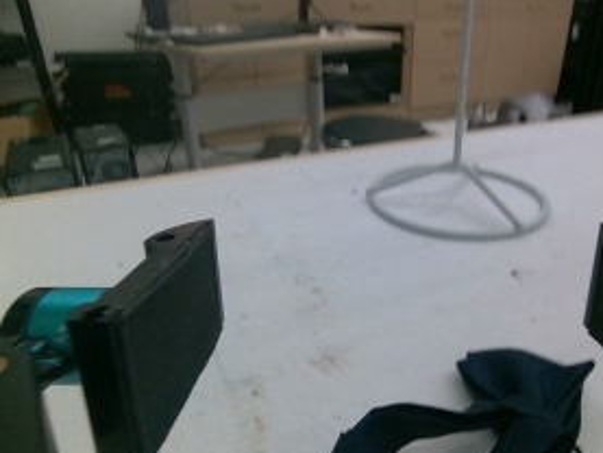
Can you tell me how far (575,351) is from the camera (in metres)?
0.202

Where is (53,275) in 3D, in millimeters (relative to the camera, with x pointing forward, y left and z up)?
(288, 140, -28)

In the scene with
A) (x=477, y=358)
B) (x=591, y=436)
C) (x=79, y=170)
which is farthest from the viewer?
(x=79, y=170)

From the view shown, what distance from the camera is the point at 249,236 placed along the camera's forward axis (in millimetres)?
319

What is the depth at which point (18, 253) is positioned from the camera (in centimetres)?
31.3

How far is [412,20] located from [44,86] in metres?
1.984

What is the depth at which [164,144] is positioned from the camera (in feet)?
9.030

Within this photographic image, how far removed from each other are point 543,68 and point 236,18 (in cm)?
210.0

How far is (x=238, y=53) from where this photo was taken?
4.474ft

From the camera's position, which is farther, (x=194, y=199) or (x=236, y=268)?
(x=194, y=199)

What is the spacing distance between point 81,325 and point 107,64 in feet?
8.966

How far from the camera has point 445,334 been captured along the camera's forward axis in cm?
21.9

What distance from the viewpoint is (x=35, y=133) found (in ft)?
7.294

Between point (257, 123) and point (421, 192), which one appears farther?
point (257, 123)

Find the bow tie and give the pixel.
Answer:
(506, 410)

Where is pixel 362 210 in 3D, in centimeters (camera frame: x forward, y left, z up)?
(35.0, -4.6, 1.2)

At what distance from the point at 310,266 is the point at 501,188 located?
0.640 ft

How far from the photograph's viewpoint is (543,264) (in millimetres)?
269
